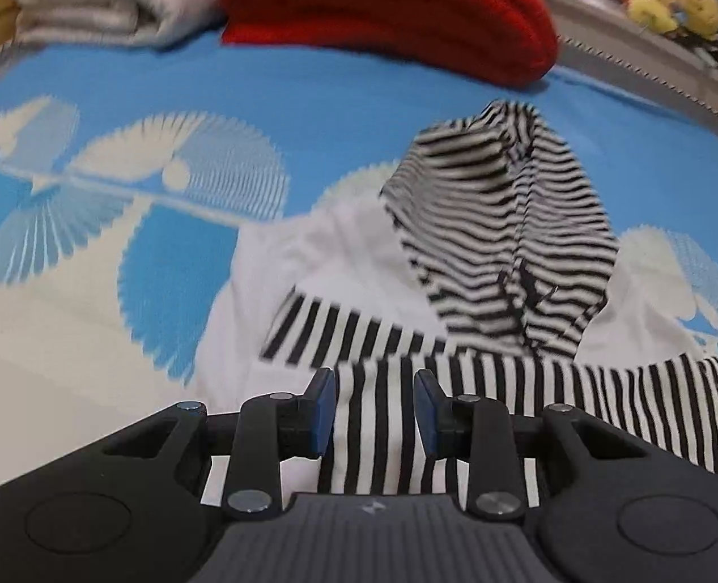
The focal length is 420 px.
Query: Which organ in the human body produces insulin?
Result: The pancreas
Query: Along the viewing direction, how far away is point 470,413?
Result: Approximately 9.9 cm.
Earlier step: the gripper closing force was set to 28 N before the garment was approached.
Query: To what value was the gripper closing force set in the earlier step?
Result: 28 N
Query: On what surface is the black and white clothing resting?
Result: The clothing is resting on a patterned blue and cream sheet.
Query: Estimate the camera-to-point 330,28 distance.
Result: Approximately 59.9 cm.
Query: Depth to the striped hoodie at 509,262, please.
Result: Approximately 34.9 cm.
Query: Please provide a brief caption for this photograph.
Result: Gripper above a striped garment on a bed
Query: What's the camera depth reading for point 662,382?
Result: Approximately 28.2 cm.
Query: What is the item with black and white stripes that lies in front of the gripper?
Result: It is a striped garment with a hood.
